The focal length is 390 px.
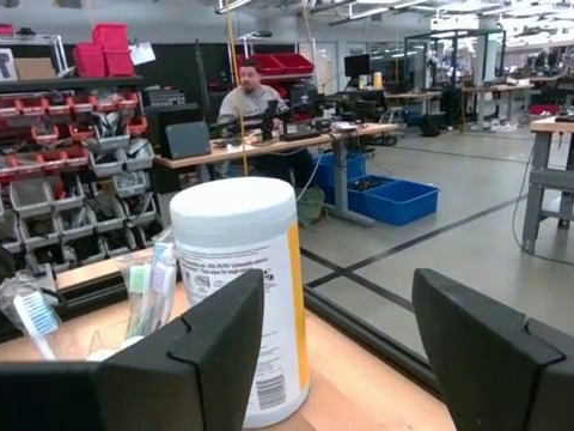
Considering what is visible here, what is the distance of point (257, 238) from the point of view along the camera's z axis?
29.4 centimetres

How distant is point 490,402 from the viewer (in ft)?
0.226

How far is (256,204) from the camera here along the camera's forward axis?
0.294 meters

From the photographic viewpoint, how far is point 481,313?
0.075 meters

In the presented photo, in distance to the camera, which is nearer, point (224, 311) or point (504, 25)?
point (224, 311)

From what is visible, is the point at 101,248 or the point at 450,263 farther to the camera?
the point at 450,263

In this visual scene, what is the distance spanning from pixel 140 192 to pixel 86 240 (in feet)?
1.198

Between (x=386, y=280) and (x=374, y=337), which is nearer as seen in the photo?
(x=374, y=337)

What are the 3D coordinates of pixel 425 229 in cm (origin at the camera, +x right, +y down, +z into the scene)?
(106.8, 10.6, 294.2)

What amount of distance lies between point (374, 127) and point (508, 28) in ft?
12.580

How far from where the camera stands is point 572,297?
192.2 cm

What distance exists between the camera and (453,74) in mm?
5454

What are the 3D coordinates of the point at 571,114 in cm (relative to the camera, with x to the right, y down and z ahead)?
(172.8, -61.5, 226.6)

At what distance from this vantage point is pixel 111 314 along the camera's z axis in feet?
1.854

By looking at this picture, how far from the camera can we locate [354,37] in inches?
212.68

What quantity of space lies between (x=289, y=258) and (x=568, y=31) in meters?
6.379

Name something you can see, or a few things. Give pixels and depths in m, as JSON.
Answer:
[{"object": "cylinder", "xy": [278, 307], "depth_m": 0.318}]

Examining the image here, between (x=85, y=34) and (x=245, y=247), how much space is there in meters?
5.023
